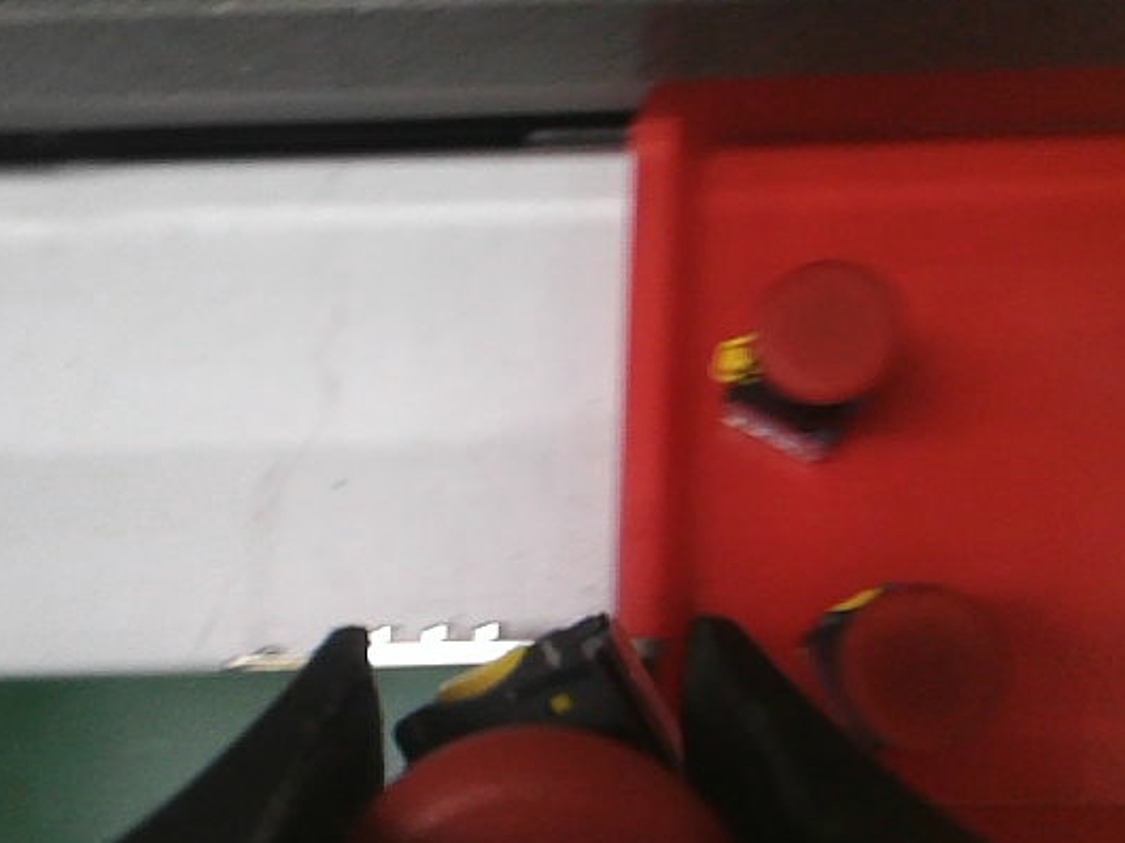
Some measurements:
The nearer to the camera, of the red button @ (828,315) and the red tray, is the red button.
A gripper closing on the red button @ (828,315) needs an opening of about 34mm.
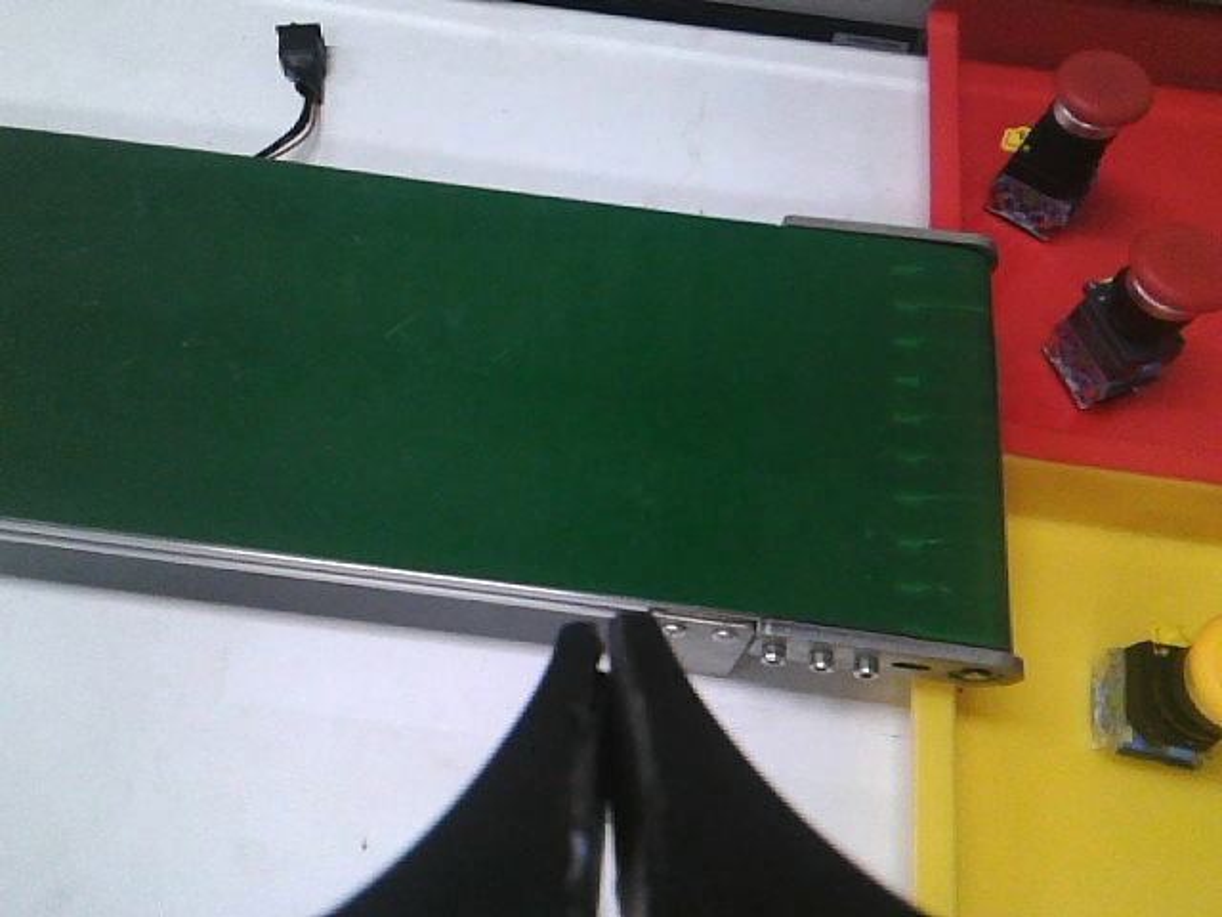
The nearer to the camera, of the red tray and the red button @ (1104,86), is the red button.
